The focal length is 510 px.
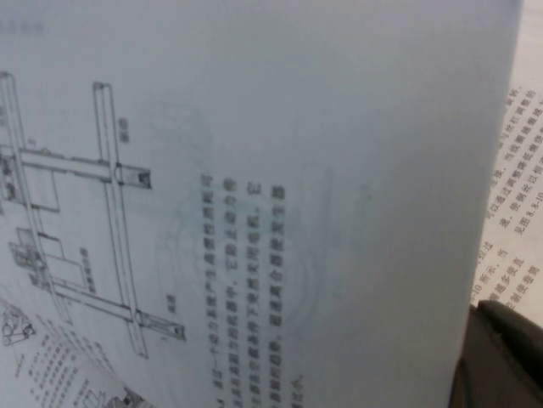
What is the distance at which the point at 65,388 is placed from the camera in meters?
0.24

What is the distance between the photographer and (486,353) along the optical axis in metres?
0.09

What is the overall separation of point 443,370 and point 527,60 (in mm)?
157

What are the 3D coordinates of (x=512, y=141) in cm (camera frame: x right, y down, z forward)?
(9.2, -2.6, 19.5)

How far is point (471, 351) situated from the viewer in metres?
0.09

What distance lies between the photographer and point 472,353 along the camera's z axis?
87 mm

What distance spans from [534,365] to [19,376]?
9.85 inches

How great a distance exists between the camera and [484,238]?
7.36 inches

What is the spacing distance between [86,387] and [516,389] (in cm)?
20.5

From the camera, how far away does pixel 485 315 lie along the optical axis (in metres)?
0.10

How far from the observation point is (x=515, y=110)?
0.20m

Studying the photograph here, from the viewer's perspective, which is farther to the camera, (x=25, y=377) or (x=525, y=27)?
(x=25, y=377)

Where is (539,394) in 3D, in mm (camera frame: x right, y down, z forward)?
(39, 27, 75)

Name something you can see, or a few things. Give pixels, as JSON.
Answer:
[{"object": "page", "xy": [254, 186]}]

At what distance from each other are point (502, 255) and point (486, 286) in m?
0.01

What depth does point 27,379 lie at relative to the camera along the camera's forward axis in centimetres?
25.7
